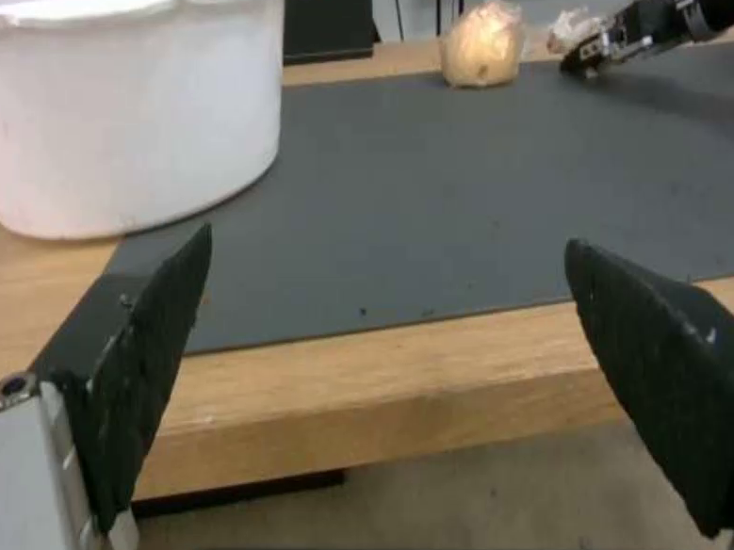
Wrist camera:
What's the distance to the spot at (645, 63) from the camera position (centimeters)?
Roughly 51.6 cm from the viewpoint.
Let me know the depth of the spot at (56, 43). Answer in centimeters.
Maybe 19.7 cm.
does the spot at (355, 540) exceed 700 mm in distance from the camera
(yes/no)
Yes.
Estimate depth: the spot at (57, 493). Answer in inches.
It's roughly 2.4 in from the lens.
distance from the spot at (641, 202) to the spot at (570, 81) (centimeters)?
About 24.6 cm, straight-line.
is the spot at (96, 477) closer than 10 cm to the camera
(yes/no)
Yes.
